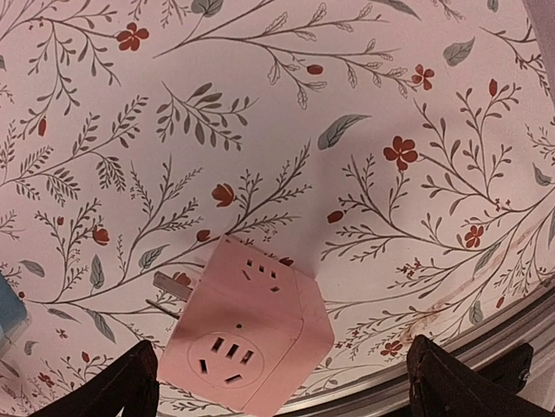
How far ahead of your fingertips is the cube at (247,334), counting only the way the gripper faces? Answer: 1 centimetre
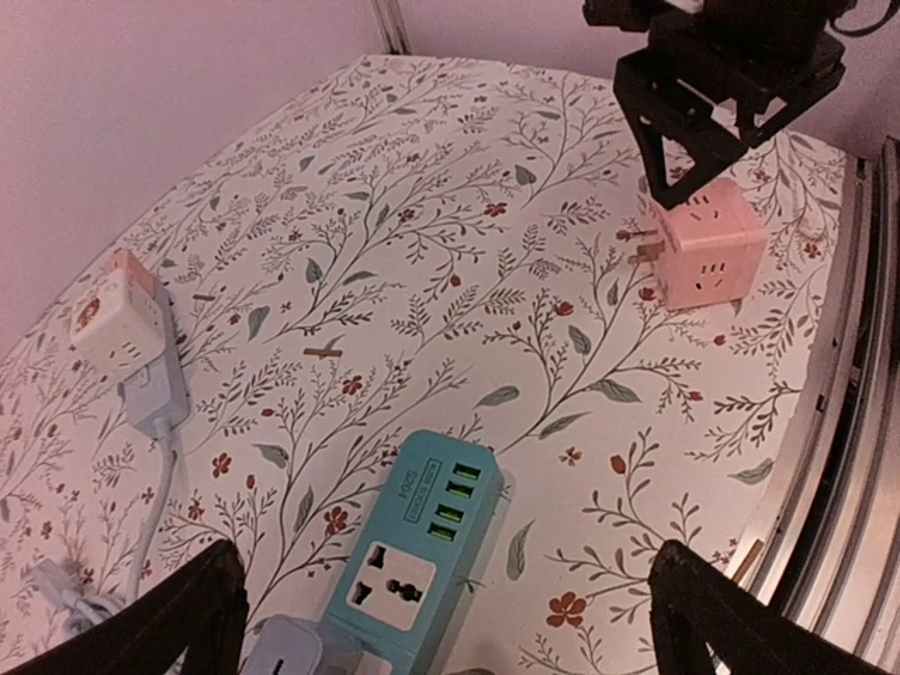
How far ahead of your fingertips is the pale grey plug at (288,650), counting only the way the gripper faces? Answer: 2 centimetres
